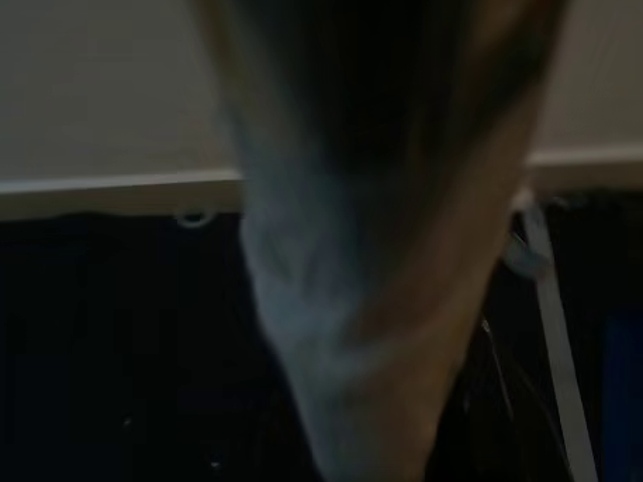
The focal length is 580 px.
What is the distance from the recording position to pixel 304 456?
0.224 ft

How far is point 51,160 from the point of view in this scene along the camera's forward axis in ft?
2.68

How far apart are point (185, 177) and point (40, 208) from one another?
24.7 centimetres

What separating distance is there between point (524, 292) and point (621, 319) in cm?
13.8

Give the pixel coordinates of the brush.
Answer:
(372, 255)

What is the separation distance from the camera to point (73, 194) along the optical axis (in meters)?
0.87

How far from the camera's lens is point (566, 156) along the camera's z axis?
78.3cm

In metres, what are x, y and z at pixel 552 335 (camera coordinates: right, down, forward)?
(0.322, 0.131, 0.785)

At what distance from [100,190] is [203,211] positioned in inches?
5.82

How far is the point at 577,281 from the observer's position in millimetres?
809

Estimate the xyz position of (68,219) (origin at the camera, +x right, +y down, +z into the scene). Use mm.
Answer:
(-394, -34, 927)

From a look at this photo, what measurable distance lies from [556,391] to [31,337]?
28.92 inches

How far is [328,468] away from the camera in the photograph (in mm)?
67

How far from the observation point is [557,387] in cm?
76.1

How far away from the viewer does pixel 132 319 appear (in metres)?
0.84
